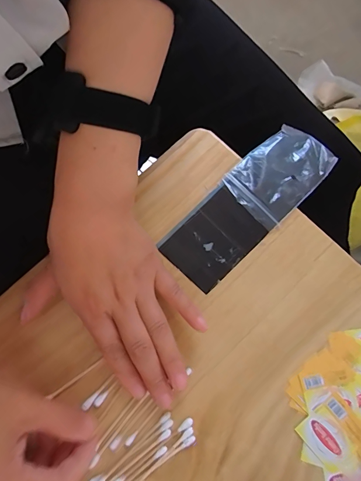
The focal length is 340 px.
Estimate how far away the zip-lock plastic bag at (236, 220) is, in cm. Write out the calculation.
Opposite edges: (314, 137), (181, 271)
True size ≈ 16.9 cm
Apparent size = √((314 − 181)² + (271 − 137)²) = 189 px
Distance = focal length × true size / apparent size = 340 × 16.9 / 189 = 30.4 cm
